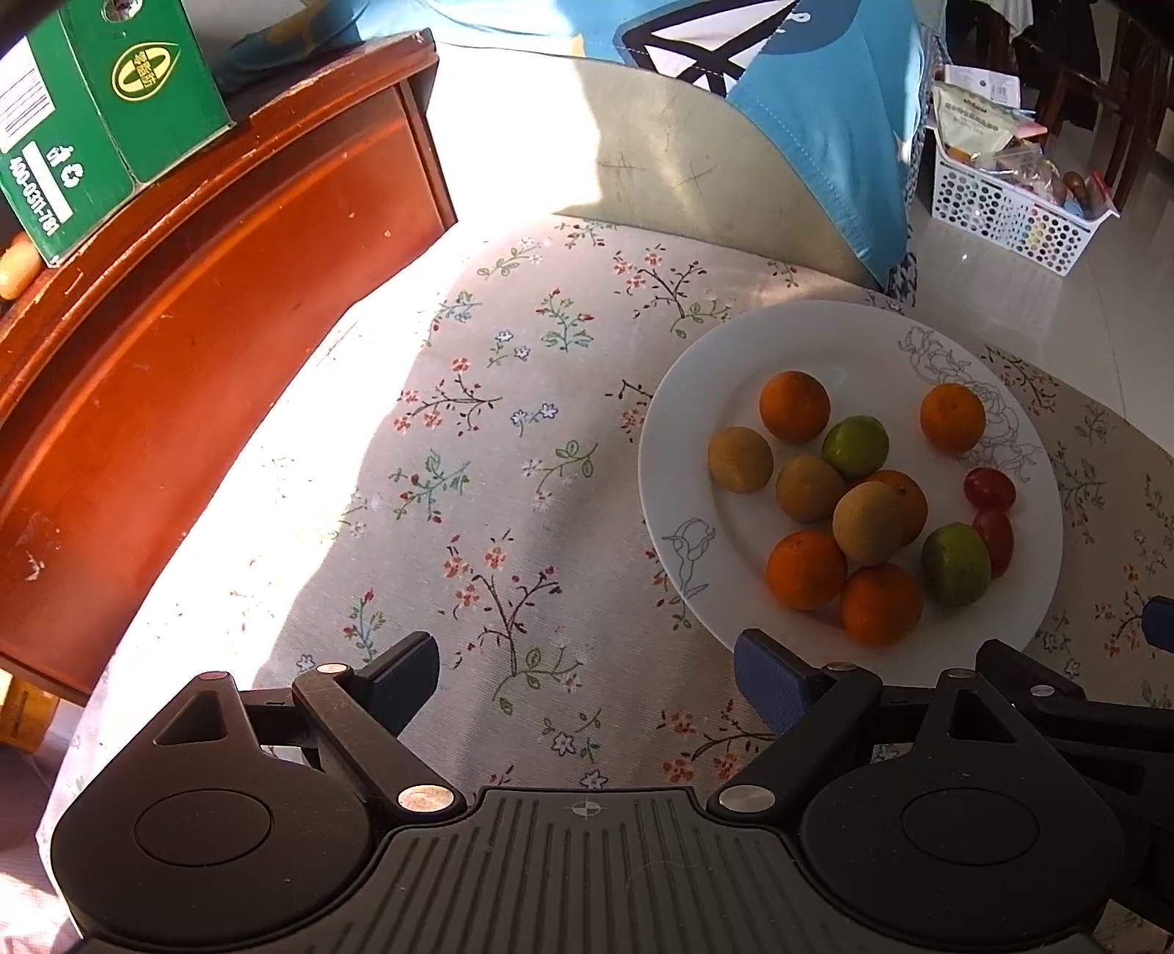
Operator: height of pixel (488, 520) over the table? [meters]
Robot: approximately 0.000 metres
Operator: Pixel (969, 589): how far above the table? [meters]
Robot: approximately 0.023 metres
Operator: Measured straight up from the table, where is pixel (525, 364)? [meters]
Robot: approximately 0.000 metres
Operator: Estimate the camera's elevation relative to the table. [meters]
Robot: approximately 0.208 metres
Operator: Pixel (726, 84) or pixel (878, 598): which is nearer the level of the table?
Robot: pixel (878, 598)
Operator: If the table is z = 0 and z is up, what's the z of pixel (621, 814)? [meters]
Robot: approximately 0.139 metres
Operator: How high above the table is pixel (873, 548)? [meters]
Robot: approximately 0.037 metres
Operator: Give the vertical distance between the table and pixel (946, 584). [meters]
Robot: approximately 0.023 metres
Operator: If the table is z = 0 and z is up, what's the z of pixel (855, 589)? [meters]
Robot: approximately 0.027 metres
